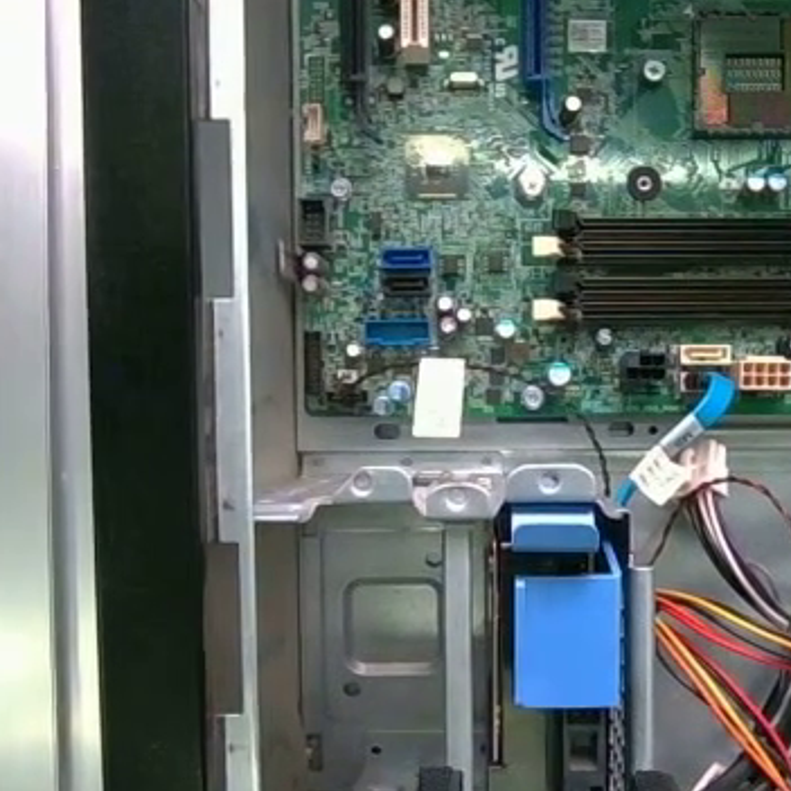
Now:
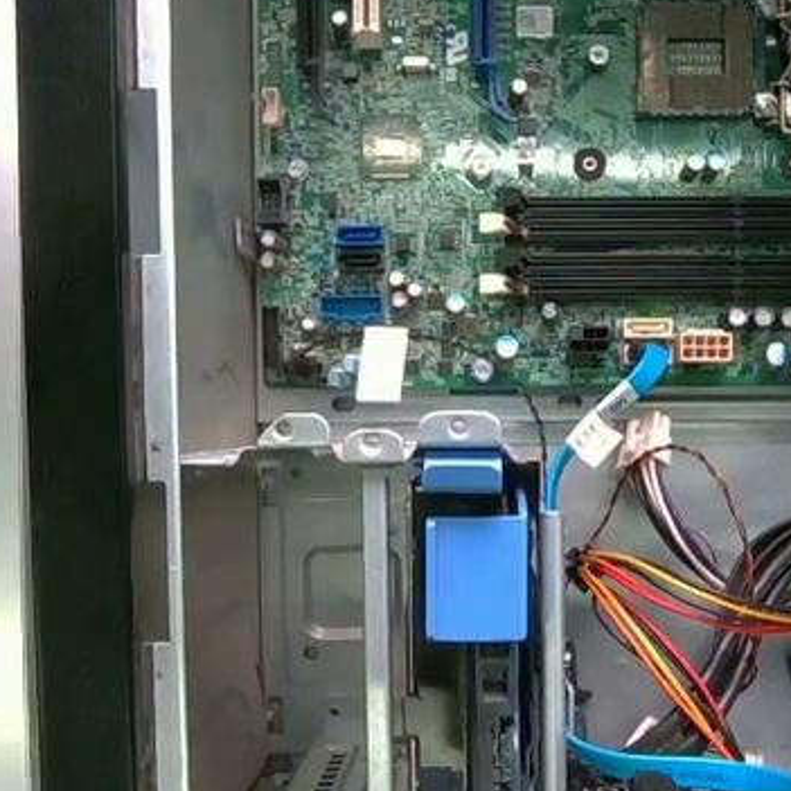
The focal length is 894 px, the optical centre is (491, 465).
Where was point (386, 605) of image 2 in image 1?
[459, 664]
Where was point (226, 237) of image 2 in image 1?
[270, 262]
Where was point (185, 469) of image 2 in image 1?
[259, 527]
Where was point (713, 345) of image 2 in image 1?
[773, 373]
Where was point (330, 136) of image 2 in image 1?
[374, 154]
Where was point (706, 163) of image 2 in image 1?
[765, 183]
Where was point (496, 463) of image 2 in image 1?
[589, 518]
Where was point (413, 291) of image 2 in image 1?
[462, 316]
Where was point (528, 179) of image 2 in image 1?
[580, 199]
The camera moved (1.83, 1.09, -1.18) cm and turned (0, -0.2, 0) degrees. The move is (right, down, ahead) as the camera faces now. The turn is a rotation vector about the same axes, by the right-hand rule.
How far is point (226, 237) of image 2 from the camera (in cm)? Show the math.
Same point in image 1: (270, 262)
Lens distortion: small
Without the rotation = (270, 262) rotated by (0, 0.2, 0) degrees = (273, 262)
Shift in x = 273 - 226 = 47 px
Pixels from centre = 273 - 491 = -218 px
Depth = (focal length × move right - pixels from centre × move ahead) / shift = (894 × 1.83 - (-218) × (-1.18)) / 47 = (1636.02 - 257.24) / 47 = 1378.78 / 47 = 29.3 cm
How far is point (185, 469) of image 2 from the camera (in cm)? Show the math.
Same point in image 1: (259, 527)
Lens distortion: small
Without the rotation = (259, 527) rotated by (0, 0.2, 0) degrees = (262, 527)
Shift in x = 262 - 185 = 77 px
Pixels from centre = 262 - 491 = -229 px
Depth = (focal length × move right - pixels from centre × move ahead) / shift = (894 × 1.83 - (-229) × (-1.18)) / 77 = (1636.02 - 270.22) / 77 = 1365.8 / 77 = 17.7 cm
